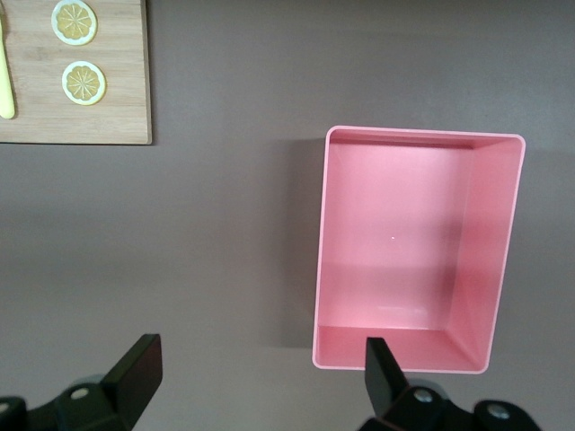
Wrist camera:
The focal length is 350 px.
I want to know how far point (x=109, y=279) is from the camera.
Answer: 21.7 in
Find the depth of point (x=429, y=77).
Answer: 19.4 in
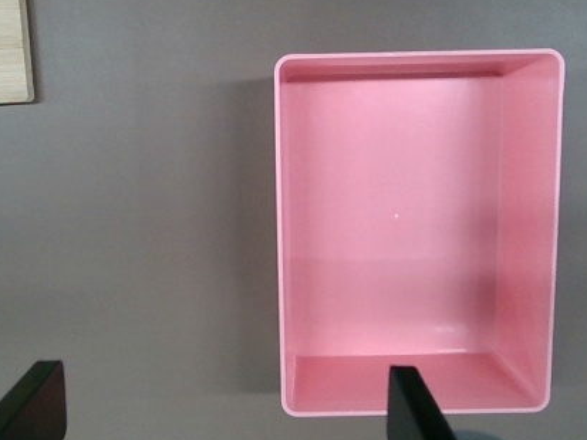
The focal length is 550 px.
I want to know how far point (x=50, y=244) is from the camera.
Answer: 22.5 in
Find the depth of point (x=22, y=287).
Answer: 22.9 in
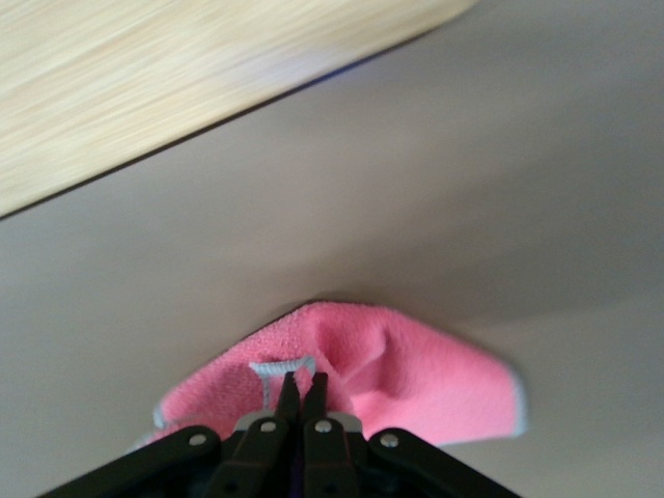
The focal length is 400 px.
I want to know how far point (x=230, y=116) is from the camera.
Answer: 5.9 in
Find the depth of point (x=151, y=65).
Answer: 5.3 in
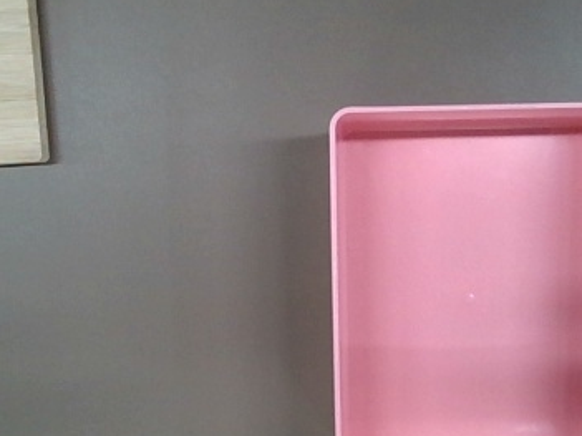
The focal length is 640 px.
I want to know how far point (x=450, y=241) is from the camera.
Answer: 21.9 in
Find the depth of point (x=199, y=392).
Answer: 22.9 in
